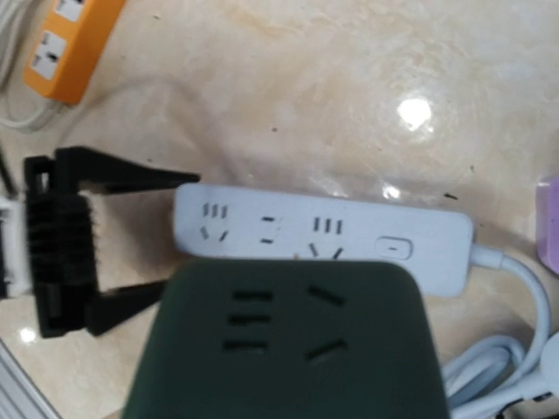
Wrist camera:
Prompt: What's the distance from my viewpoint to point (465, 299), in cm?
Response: Around 23.5 cm

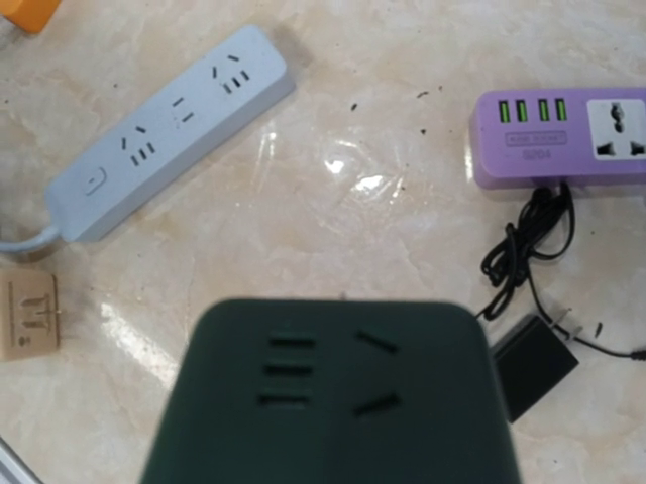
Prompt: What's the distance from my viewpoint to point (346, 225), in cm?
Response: Around 29.9 cm

